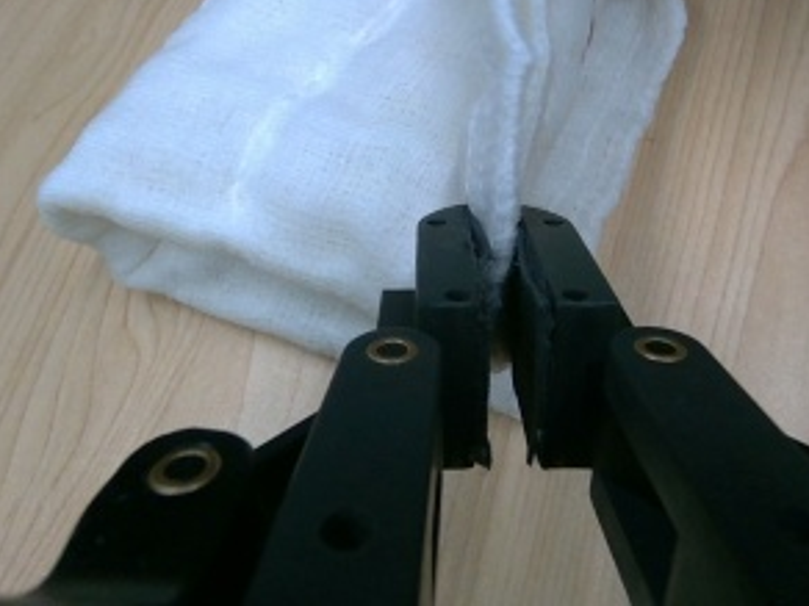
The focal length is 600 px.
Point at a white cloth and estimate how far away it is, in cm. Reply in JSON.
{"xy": [394, 81], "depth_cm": 13.7}
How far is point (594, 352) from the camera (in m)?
0.080
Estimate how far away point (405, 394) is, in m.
0.067
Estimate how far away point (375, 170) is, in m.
0.131
